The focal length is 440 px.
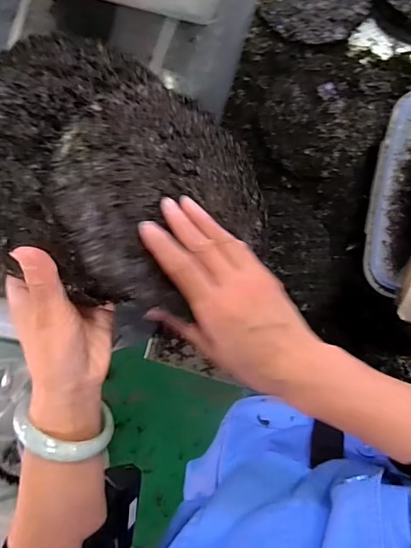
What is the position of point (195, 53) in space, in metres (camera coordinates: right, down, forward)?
(-0.012, -0.338, 0.646)

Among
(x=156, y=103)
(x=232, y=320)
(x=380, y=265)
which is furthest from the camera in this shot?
(x=380, y=265)

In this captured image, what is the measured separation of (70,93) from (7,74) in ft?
0.142

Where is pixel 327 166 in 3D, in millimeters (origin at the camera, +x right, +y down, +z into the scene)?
(200, -177, 677)

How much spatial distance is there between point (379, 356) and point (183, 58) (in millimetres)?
579

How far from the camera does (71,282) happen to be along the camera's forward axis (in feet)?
1.085

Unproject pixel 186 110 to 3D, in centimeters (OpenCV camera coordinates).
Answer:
(-1.5, -15.1, 39.2)

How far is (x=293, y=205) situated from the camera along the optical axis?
63.6cm

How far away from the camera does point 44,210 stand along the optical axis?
1.044 feet

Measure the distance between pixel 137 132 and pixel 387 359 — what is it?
583 mm

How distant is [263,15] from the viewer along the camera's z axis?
0.778 metres

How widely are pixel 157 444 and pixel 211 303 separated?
4.190 feet

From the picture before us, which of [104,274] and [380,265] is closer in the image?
[104,274]

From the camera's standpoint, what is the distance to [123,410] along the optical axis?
4.806ft

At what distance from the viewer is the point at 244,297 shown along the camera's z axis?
311 millimetres

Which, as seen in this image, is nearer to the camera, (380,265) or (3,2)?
(380,265)

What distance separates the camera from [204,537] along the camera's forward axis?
312 mm

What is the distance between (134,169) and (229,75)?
0.457 m

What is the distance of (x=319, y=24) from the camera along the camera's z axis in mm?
744

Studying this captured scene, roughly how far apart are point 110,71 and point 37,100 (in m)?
0.075

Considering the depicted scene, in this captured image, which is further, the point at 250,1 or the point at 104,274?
the point at 250,1

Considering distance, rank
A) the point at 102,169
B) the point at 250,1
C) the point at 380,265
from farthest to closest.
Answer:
the point at 250,1 > the point at 380,265 > the point at 102,169

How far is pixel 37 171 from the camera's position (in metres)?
0.316
